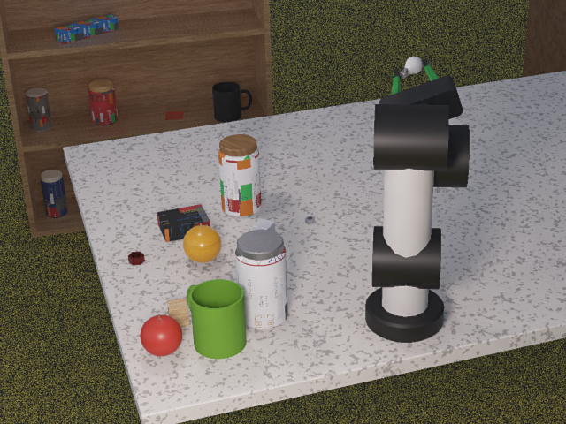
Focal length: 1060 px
the bulb at (x=411, y=66) to the surface at (x=113, y=371) straight line (metres): 1.30
Euclidean distance the mug at (x=217, y=323) to the jar at (x=263, y=277) (metres): 0.11
depth at the box at (x=180, y=221) (metres): 1.99
the jar at (x=263, y=277) depth (metres): 1.68
estimated depth of the mug at (x=217, y=323) (metres): 1.63
farther from lens, the surface at (x=317, y=13) or the bulb at (x=411, y=66): surface at (x=317, y=13)
depth reading for the surface at (x=405, y=246) (metres): 1.62
